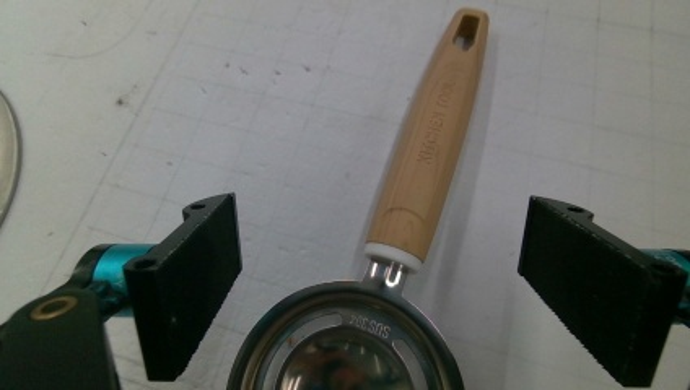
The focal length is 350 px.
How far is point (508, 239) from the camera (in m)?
0.137
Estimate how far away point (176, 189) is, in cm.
15.0
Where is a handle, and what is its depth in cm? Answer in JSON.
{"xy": [436, 122], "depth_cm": 13.5}
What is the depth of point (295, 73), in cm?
16.7
